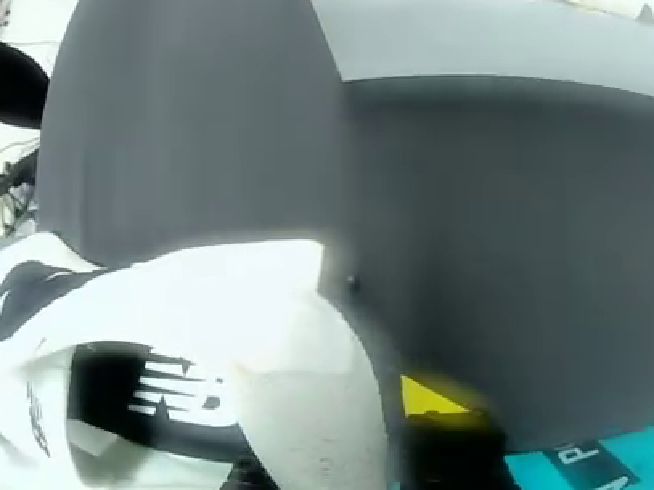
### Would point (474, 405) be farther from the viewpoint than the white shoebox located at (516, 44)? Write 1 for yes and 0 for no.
1

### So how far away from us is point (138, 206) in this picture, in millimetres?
About 250 mm.

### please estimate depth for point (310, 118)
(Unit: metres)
0.215 m or so.

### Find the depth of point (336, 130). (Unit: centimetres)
I'd say 21.2 cm.

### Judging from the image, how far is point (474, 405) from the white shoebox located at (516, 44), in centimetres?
roughly 24.0 cm

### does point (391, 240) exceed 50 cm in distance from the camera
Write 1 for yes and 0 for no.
0

